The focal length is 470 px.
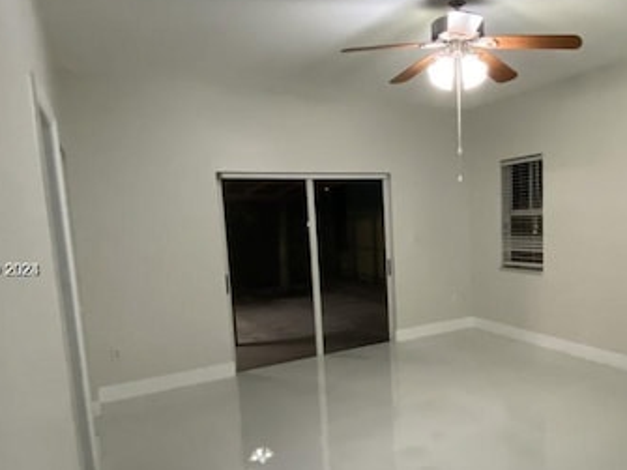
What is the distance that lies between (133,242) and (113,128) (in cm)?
93

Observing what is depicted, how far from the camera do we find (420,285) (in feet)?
17.6

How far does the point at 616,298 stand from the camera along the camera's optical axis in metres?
3.77

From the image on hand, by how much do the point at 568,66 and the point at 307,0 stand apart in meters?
2.39

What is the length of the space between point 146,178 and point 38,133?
2.39 m

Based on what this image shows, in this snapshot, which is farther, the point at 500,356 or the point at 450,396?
the point at 500,356

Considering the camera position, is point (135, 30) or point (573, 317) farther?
point (573, 317)

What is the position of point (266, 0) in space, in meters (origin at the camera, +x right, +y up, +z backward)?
(-0.20, 1.26, -2.82)

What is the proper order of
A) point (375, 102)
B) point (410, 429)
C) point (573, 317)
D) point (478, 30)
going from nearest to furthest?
point (478, 30) < point (410, 429) < point (573, 317) < point (375, 102)

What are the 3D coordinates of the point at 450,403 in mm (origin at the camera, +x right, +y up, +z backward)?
(1069, -1300, -3407)

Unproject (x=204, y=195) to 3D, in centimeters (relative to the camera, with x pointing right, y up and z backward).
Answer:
(-89, 32, -458)

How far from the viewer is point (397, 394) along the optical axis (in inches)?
146

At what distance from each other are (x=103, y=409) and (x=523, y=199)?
4410 mm

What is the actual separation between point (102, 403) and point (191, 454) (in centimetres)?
140

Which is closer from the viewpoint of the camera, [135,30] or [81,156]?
[135,30]

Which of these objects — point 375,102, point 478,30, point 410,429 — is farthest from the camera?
point 375,102

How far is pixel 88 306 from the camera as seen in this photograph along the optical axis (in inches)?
167

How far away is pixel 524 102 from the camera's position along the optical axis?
15.3 feet

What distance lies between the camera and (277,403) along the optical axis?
12.5 feet

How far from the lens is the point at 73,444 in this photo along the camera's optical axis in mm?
1826

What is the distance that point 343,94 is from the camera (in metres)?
4.79

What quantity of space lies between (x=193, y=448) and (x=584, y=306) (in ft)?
11.6

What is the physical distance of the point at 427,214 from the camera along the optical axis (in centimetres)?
539
